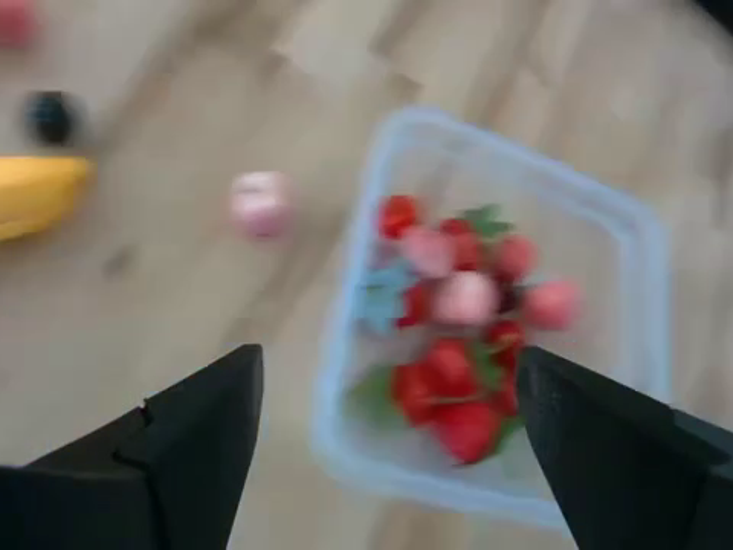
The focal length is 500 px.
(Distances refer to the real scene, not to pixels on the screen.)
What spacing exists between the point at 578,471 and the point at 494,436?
6.90 inches

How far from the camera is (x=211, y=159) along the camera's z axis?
26.0 centimetres

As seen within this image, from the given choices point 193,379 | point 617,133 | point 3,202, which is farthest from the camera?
point 617,133

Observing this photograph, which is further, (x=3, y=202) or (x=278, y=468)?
(x=278, y=468)

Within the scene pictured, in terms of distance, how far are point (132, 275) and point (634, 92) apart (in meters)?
0.399

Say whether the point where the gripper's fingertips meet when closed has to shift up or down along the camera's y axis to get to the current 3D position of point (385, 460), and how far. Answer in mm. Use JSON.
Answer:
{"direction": "down", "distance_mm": 75}

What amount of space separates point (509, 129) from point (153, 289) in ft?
0.833

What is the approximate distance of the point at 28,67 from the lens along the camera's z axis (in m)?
0.237

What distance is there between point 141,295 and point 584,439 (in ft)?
0.677

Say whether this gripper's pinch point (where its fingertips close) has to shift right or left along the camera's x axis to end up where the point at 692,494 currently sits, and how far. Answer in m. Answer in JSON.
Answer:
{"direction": "right", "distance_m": 0.034}

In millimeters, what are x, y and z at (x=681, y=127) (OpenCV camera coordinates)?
(259, -121, 416)

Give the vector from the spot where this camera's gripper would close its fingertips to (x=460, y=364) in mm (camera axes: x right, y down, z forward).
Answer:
(41, 24, 138)

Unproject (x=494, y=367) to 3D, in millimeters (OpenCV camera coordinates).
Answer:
(66, 48, 258)

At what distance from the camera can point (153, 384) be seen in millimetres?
222

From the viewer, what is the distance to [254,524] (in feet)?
0.730

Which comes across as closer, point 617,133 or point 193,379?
point 193,379

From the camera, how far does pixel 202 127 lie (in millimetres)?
263

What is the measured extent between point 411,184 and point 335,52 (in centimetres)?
9.6

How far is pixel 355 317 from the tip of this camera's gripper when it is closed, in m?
0.158

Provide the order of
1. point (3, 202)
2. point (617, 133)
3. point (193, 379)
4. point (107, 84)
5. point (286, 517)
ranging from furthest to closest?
1. point (617, 133)
2. point (107, 84)
3. point (286, 517)
4. point (3, 202)
5. point (193, 379)

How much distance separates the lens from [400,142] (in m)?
0.309

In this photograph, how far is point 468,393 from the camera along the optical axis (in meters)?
0.248

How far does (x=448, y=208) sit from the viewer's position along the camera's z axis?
0.309m

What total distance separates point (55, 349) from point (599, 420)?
219 mm

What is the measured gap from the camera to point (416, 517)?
25.1 centimetres

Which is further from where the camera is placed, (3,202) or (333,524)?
(333,524)

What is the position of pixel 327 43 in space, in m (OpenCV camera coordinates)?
(-0.025, -0.144, 0.308)
